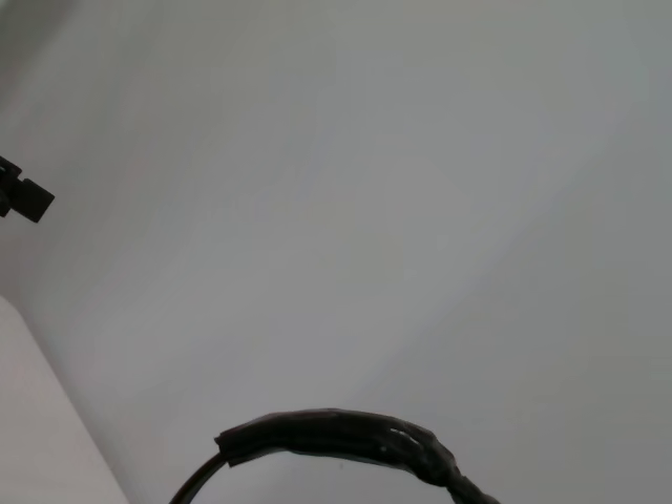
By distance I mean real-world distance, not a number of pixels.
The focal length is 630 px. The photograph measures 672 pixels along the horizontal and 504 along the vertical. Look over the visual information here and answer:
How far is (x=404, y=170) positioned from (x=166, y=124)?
325 mm

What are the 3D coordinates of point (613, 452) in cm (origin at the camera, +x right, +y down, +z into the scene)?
(16.6, 12.2, 39.3)

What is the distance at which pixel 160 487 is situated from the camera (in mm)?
544

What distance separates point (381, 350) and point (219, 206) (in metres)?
0.249

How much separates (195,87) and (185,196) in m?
0.147

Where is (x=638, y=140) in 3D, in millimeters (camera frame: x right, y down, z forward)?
(221, -85, 479)

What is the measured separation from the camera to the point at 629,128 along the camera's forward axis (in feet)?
1.596

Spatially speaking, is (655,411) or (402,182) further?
(402,182)

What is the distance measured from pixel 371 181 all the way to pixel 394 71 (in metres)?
0.120

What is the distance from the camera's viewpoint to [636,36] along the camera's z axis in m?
0.517

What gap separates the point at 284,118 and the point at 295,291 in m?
0.199

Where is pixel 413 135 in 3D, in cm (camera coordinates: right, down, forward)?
(6.3, -10.7, 57.6)

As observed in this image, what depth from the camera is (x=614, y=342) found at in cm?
41.9

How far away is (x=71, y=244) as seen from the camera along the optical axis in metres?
0.733

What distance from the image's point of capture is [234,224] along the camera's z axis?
0.631 meters

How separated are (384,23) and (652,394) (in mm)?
434

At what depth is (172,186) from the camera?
0.696 m

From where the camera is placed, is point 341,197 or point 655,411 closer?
point 655,411

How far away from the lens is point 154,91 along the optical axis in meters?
0.775

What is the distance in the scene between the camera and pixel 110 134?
782mm

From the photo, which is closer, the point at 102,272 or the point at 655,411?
the point at 655,411
